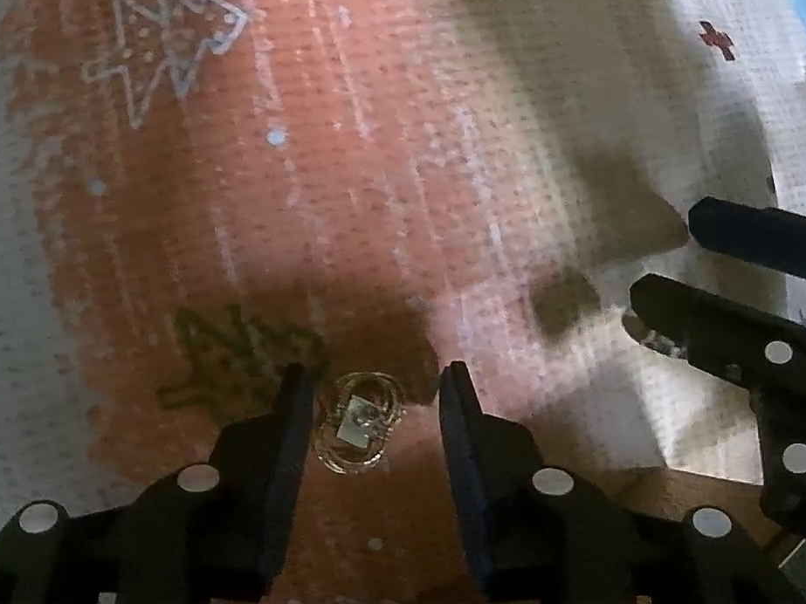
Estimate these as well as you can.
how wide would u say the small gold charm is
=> 0.016 m
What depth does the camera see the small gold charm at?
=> 0.123 m
